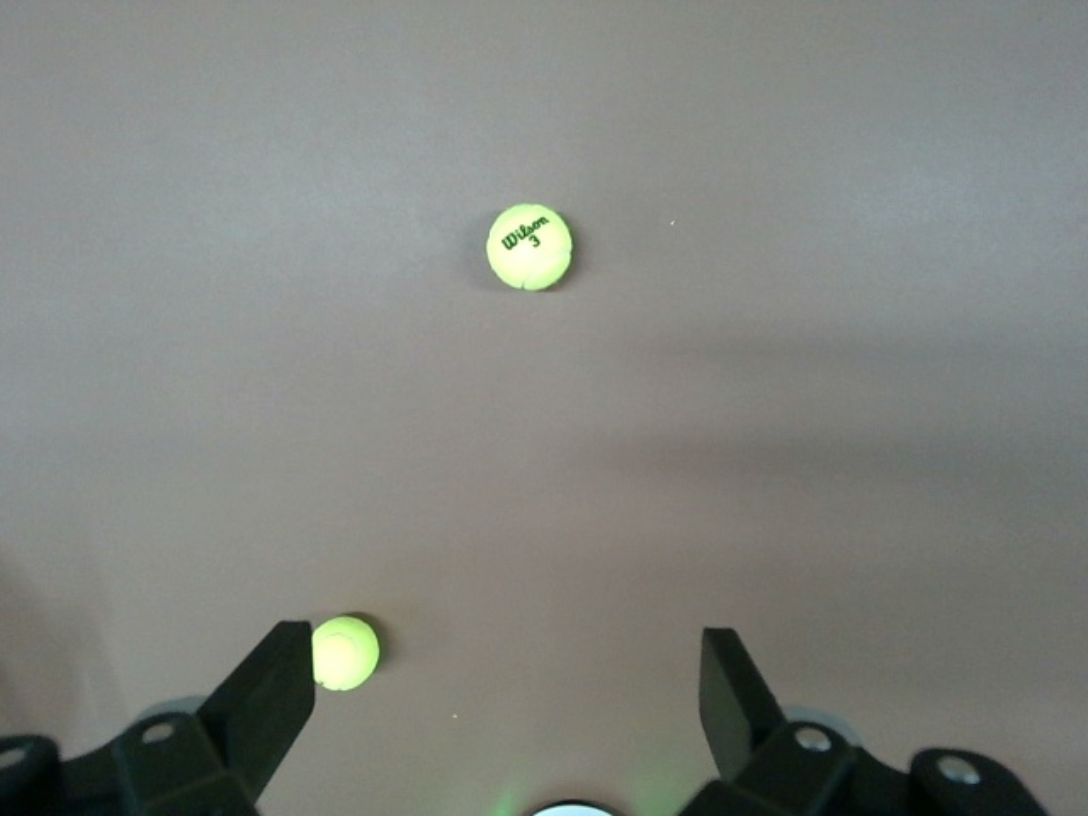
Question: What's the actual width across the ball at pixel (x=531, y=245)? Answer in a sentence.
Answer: Side to side, the width of the ball at pixel (x=531, y=245) is about 68 millimeters.

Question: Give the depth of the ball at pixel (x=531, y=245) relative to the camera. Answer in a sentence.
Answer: The ball at pixel (x=531, y=245) is at a depth of 517 millimeters.

